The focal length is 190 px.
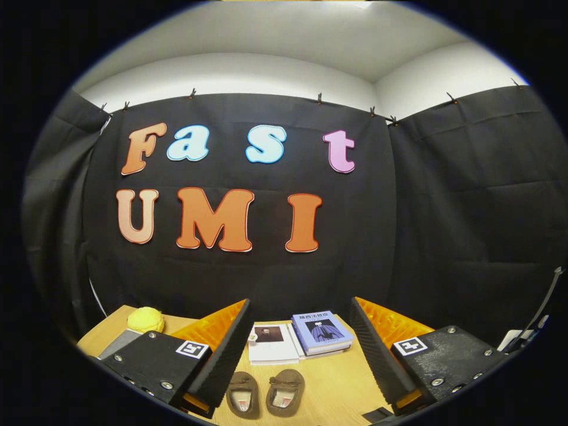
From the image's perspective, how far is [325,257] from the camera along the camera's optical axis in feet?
2.997

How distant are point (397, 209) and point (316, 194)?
555 millimetres

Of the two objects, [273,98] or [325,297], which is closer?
[325,297]

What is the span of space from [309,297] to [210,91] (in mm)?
1724

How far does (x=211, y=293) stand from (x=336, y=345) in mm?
613

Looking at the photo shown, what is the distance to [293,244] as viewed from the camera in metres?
0.896

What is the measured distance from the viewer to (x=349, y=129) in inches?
42.16

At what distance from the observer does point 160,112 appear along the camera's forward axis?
88.0 cm

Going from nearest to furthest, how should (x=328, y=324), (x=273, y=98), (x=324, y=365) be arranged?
(x=324, y=365)
(x=328, y=324)
(x=273, y=98)

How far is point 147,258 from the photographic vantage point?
0.770m

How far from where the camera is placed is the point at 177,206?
0.832 metres

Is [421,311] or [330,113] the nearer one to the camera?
[421,311]

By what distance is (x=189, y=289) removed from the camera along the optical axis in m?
0.783

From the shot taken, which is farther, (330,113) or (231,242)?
(330,113)

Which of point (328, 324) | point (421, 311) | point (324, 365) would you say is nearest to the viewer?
point (324, 365)

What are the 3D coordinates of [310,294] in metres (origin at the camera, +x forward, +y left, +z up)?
(0.873, -0.126, -0.460)

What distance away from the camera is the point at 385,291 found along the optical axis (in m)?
0.946

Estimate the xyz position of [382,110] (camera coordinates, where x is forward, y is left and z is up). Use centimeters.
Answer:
(148.9, -93.9, 118.3)

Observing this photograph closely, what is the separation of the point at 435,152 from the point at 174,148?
1.445 meters

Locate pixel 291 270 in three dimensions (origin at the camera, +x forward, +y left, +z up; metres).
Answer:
(0.877, -0.031, -0.308)

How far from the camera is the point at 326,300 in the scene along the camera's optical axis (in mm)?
882

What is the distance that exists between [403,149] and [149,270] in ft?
5.554

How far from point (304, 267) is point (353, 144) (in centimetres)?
85.9
